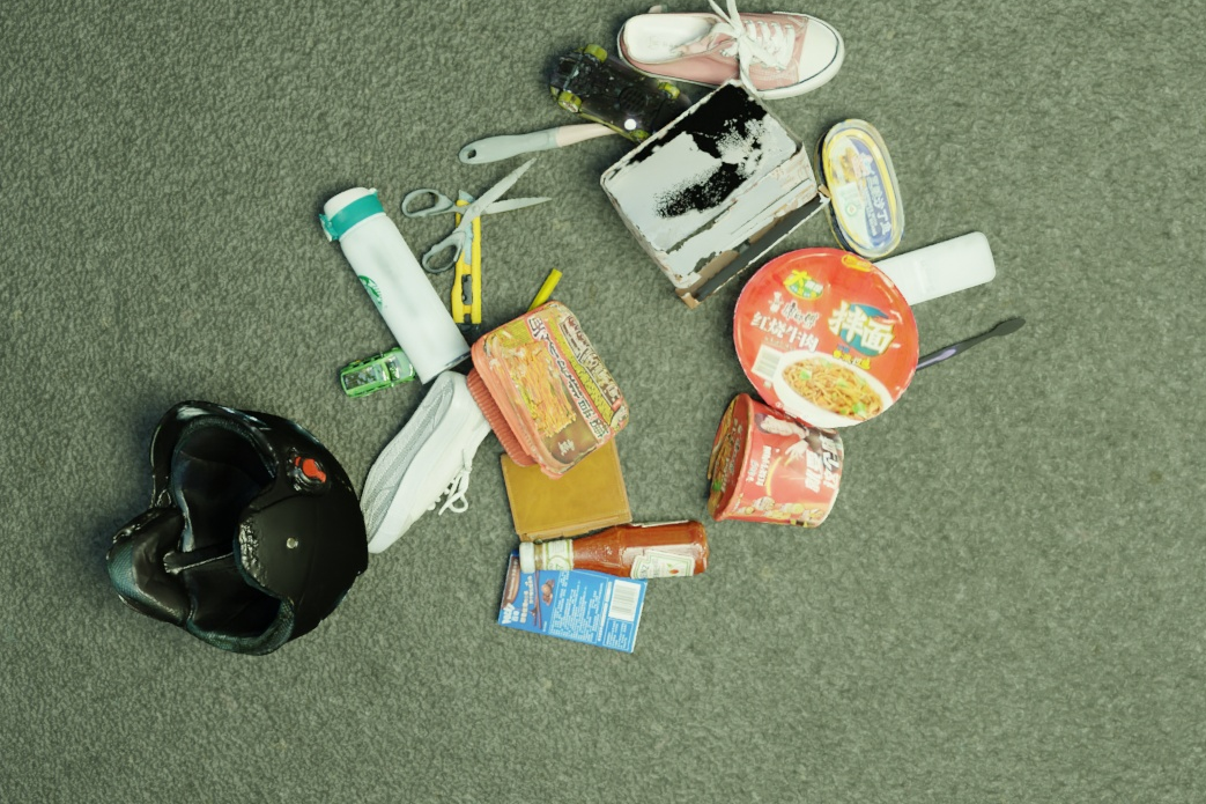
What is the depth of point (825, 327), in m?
1.079
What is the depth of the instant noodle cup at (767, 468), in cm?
112.0
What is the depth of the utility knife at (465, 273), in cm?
118.6
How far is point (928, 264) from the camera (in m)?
1.126
